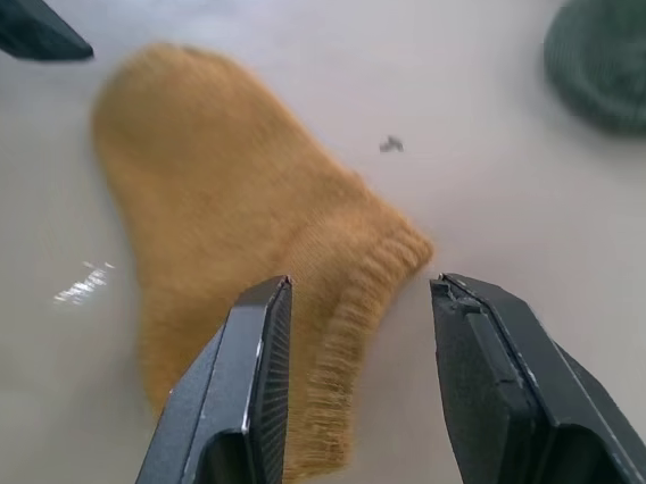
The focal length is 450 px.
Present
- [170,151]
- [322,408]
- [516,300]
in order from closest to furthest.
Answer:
[516,300] → [322,408] → [170,151]

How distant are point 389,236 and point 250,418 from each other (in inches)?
3.20

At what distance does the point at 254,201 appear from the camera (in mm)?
149

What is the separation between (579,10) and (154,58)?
0.564ft

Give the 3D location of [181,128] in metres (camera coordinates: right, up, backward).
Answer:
(-0.053, 0.042, -0.166)

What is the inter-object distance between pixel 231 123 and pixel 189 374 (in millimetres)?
118

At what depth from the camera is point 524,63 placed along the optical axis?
0.613 feet

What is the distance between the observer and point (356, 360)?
0.377 feet

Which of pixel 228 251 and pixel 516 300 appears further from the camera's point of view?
pixel 228 251

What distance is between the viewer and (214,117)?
0.165 meters

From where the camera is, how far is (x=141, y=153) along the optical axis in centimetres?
16.9

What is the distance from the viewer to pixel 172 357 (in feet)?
0.418

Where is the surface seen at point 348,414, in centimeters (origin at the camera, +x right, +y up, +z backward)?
(0.6, -4.3, -11.2)

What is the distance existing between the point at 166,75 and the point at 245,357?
0.142m

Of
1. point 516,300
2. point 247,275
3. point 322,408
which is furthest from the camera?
point 247,275

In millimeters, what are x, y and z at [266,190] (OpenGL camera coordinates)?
(-19, 17, -151)

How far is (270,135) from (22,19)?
89mm

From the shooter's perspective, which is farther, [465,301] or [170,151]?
[170,151]

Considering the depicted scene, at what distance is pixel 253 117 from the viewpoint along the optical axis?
166 mm

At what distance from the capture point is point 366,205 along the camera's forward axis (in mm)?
141

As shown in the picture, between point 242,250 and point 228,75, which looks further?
point 228,75

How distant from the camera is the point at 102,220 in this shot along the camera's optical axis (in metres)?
0.174

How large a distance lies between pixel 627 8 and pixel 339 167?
0.442 feet
